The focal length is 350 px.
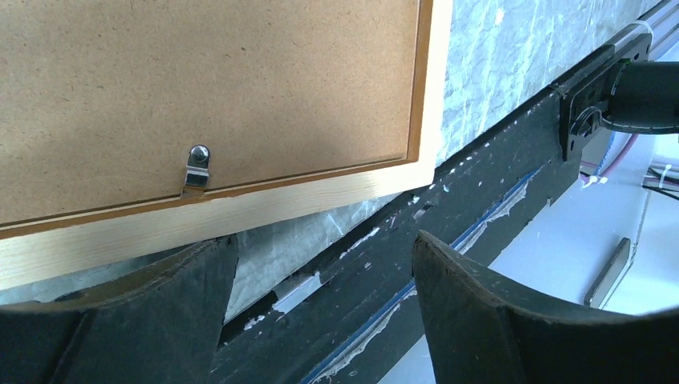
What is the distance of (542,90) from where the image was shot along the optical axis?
0.988 feet

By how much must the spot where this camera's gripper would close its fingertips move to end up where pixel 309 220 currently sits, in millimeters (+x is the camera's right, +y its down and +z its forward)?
(-9, -4, 27)

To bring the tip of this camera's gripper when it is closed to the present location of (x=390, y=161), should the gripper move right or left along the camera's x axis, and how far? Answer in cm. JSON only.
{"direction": "right", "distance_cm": 3.3}

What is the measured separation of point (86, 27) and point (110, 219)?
5.6 centimetres

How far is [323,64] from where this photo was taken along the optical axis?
145 millimetres

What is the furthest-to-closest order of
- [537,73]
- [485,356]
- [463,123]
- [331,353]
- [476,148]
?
[537,73] > [476,148] > [463,123] > [331,353] > [485,356]

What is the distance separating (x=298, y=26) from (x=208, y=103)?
1.82 inches

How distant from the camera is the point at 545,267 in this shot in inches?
15.99

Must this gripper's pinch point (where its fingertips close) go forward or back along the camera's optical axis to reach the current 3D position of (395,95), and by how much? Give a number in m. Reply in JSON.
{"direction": "forward", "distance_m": 0.023}

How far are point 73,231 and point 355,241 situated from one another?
13.6 cm

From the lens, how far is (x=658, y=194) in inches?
27.23

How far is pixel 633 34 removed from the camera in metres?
0.38

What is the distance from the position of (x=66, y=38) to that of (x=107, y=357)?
0.281 ft

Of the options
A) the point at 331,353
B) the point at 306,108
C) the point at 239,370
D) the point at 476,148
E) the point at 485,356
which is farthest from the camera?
the point at 476,148

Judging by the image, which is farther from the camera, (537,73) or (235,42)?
(537,73)

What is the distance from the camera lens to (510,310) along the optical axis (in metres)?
0.07

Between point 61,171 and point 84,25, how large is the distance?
4.3cm

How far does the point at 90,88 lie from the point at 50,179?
0.096ft

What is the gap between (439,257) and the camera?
4.28 inches

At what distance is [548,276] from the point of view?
1.379ft

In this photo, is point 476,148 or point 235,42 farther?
point 476,148

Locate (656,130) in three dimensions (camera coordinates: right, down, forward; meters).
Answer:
(0.308, -0.062, 0.332)

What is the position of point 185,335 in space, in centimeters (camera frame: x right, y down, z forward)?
(-4.4, 4.0, 9.8)

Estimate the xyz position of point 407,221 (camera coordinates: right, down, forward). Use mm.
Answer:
(44, 17, 223)

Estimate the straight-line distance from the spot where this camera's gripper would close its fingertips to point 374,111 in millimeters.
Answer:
65

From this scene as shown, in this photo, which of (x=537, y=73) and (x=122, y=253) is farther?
(x=537, y=73)

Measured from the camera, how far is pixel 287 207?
0.15 meters
